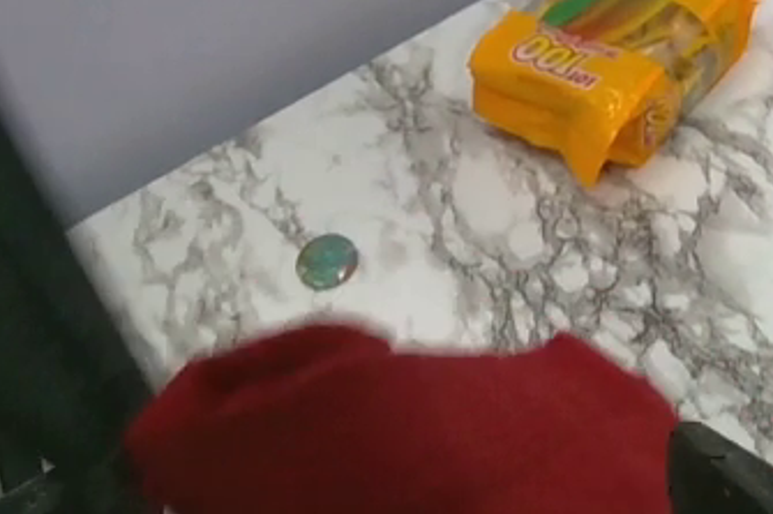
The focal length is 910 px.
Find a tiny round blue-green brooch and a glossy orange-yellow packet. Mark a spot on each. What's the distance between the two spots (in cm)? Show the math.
Tiny round blue-green brooch: pixel (328, 261), depth ≈ 63.3 cm
Glossy orange-yellow packet: pixel (589, 72), depth ≈ 57.9 cm
Difference across the image ≈ 21.0 cm
Depth difference = 63.3 - 57.9 = 5.4 cm
Straight-line distance = √(difference across the image² + depth difference²) = √(21.0² + 5.4²) = 21.7 cm
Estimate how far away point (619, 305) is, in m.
0.555
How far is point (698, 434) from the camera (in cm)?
13.8
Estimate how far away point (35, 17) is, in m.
0.632
